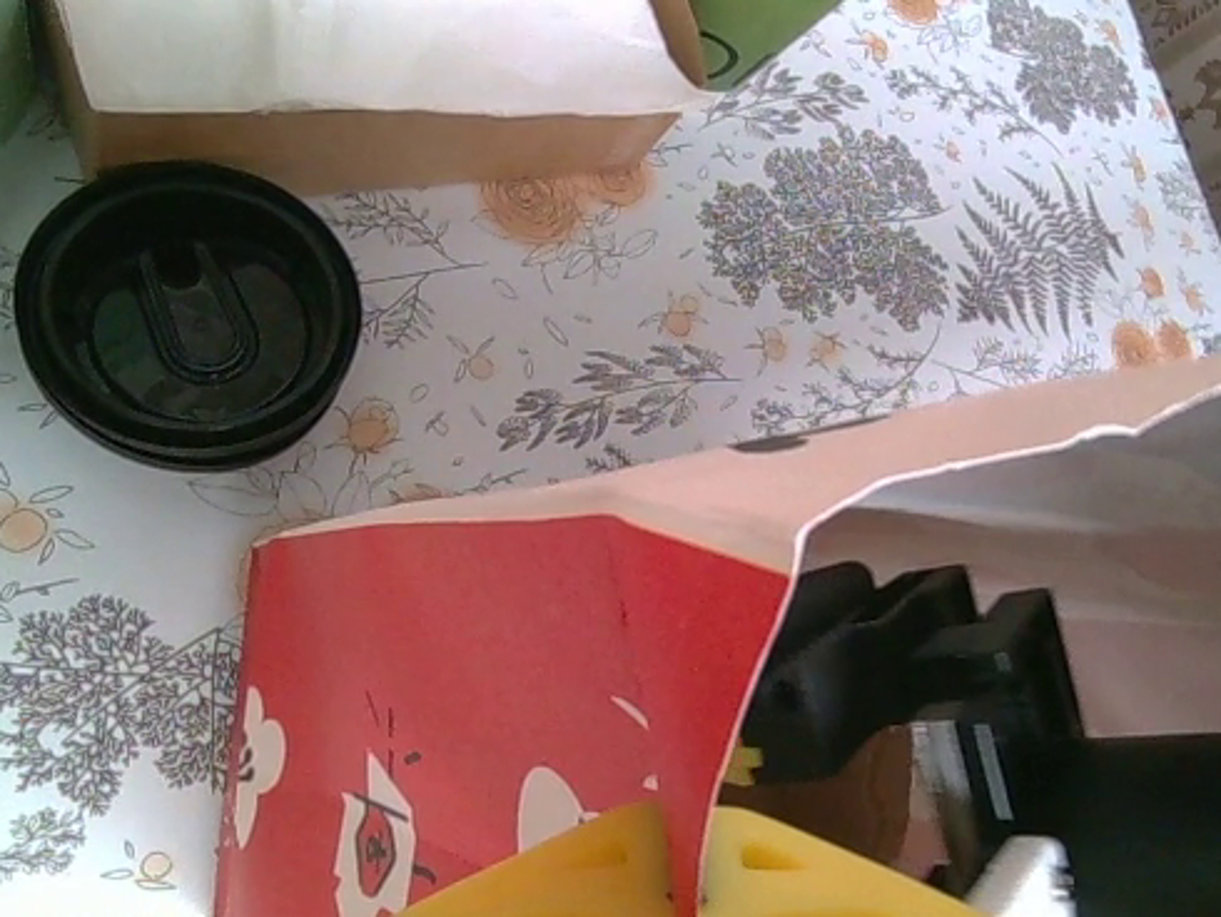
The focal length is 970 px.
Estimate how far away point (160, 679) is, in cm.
28.3
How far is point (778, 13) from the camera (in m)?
0.364
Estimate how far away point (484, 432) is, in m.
0.350
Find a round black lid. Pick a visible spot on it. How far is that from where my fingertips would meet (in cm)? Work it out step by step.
Where the fingertips would meet: pixel (685, 855), depth ~ 9.4 cm
Round black lid: pixel (185, 312), depth ~ 29.0 cm
Forward = object depth - fingertip depth = 29.0 - 9.4 = 19.6 cm
Right of the fingertips ~ -14.6 cm
Down from the fingertips ~ -9.1 cm
Total distance = sqrt(forward**2 + right**2 + down**2) = sqrt(19.6**2 + (-14.6)**2 + (-9.1)**2) = 26.1 cm
